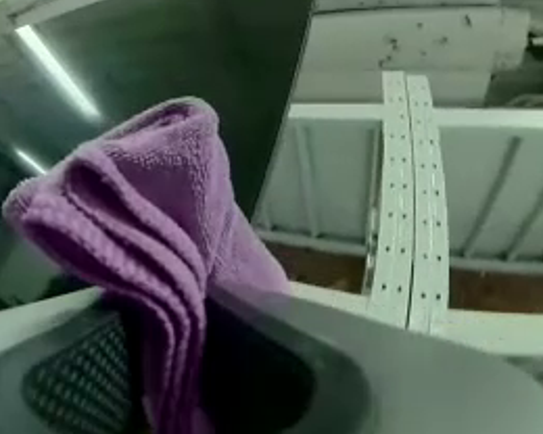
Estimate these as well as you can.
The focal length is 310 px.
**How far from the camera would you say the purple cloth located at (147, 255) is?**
0.085 m

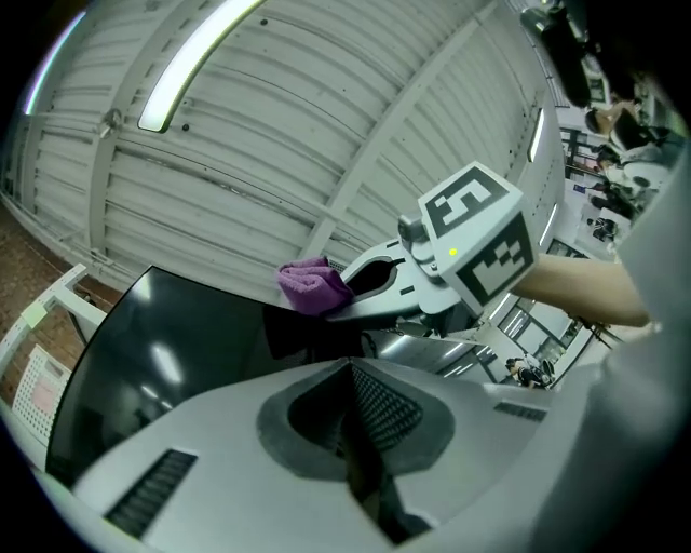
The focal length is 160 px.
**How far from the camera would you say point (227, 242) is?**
1.122 m

